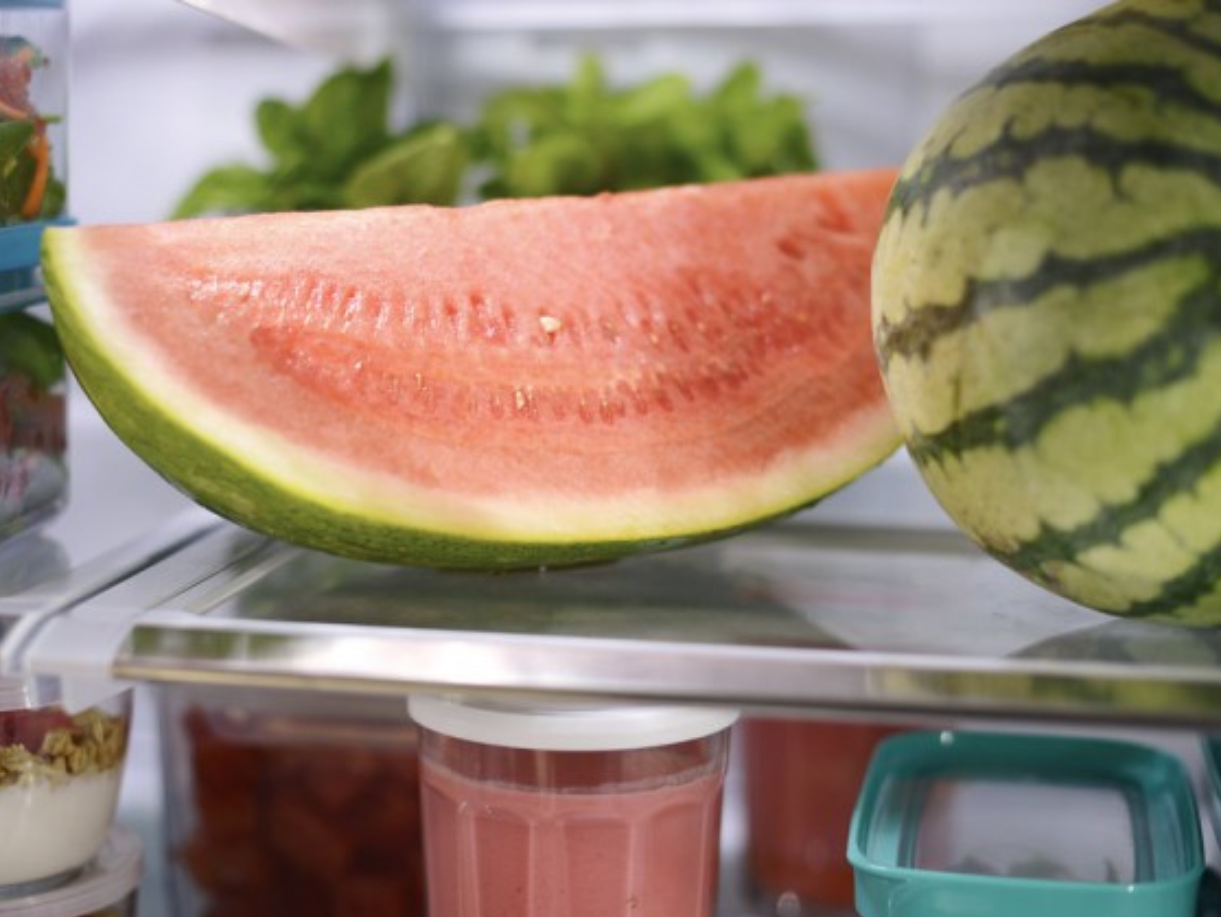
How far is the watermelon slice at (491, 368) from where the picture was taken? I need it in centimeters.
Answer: 89.2 centimeters
